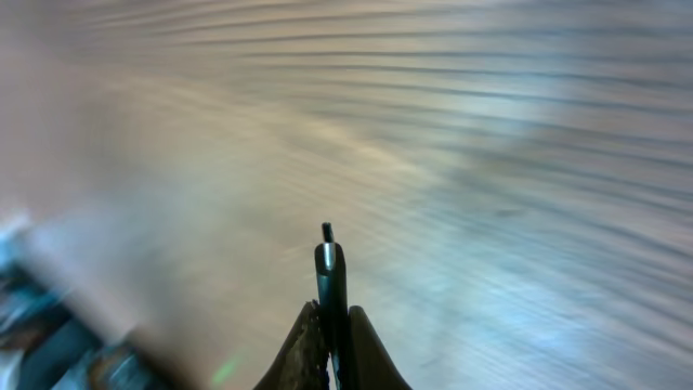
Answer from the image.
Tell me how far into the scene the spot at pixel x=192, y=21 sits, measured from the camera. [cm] 20.3 cm
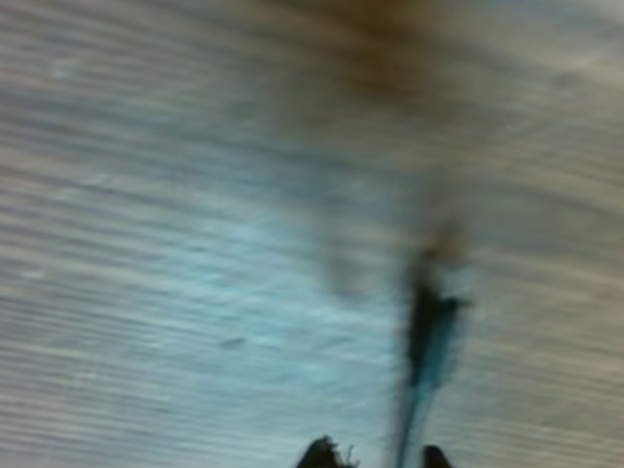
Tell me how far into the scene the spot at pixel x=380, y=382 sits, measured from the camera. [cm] 12.6 cm
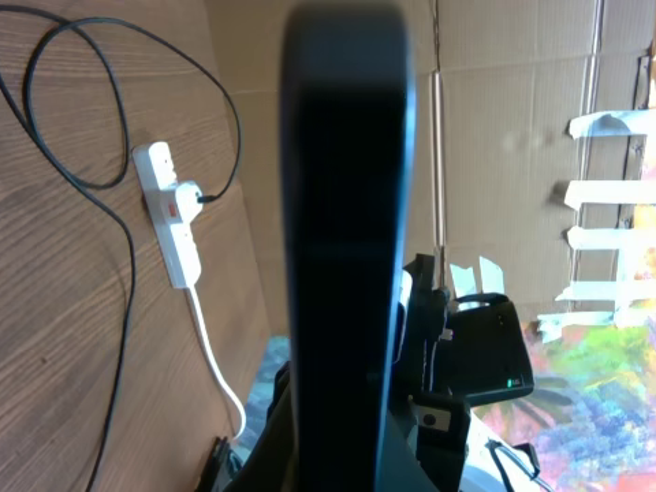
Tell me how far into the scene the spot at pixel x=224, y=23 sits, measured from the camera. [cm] 89.5 cm
